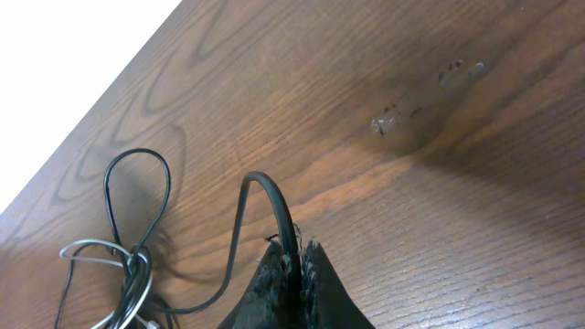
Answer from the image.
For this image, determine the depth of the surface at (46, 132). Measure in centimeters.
approximately 51.9 cm

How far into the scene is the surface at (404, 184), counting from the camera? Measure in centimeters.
approximately 20.8 cm

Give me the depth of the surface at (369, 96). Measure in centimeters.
approximately 23.1 cm

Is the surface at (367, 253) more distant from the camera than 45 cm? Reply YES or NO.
NO

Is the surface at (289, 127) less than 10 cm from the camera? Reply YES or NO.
NO

